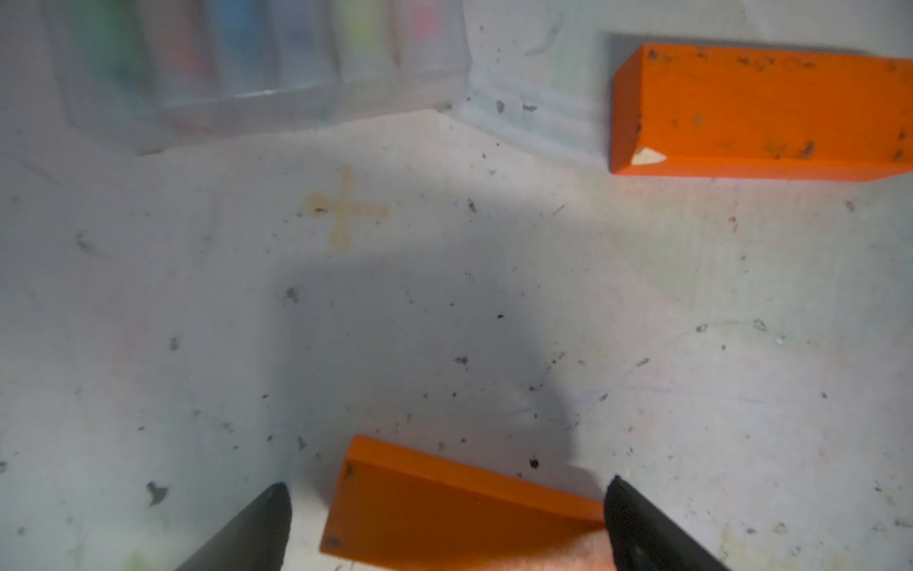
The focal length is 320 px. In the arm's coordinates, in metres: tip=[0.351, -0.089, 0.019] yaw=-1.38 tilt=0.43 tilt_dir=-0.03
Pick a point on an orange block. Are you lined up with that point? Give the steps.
Orange block: pixel (423, 512)
Where the gripper would land: (446, 487)
Offset right in the image ≈ -0.007 m
Offset up in the image ≈ -0.004 m
Image right, in the arm's axes = (cos(yaw), sin(yaw)) = (cos(-1.38), sin(-1.38)) = (0.190, -0.982)
Image up, in the arm's axes = (-sin(yaw), cos(yaw)) = (0.982, 0.190)
Move = offset right × image right + offset up × image up = -0.007 × (0.190, -0.982) + (-0.004) × (0.982, 0.190) = (-0.005, 0.006) m
Goal = tip + move = (0.351, -0.089) + (-0.005, 0.006) = (0.346, -0.083) m
Length of the move = √((-0.005)² + 0.006²) = 0.008 m
Lined up (within 0.02 m)? 0.008 < 0.02, so yes
